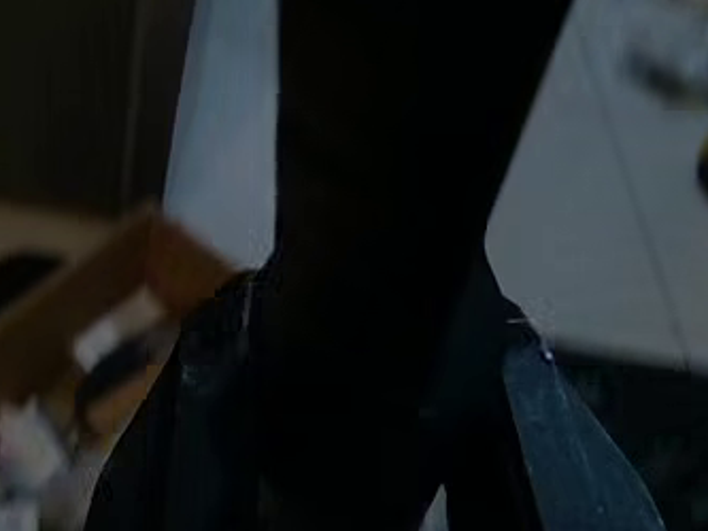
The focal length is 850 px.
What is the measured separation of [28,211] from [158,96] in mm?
231

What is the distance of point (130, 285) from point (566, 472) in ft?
2.572

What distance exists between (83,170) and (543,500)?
848 mm

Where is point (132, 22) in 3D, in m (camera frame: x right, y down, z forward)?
(-0.195, -0.216, 0.726)

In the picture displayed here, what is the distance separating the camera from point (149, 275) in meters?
0.829

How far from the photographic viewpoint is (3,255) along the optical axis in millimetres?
887

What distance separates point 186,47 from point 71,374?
0.324 meters

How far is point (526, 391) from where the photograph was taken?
0.246ft

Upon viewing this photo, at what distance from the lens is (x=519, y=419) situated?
0.073m

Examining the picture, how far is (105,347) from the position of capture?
80.1cm

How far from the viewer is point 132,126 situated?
80.7cm

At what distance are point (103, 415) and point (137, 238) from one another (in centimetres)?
16.1

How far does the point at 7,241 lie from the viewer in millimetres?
899

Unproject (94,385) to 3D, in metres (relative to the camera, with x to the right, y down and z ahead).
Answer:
(-0.235, 0.109, 0.763)

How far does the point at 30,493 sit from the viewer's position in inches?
28.07

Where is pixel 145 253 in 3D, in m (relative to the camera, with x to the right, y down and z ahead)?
(-0.200, -0.011, 0.806)

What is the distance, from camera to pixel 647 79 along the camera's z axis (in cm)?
137.6
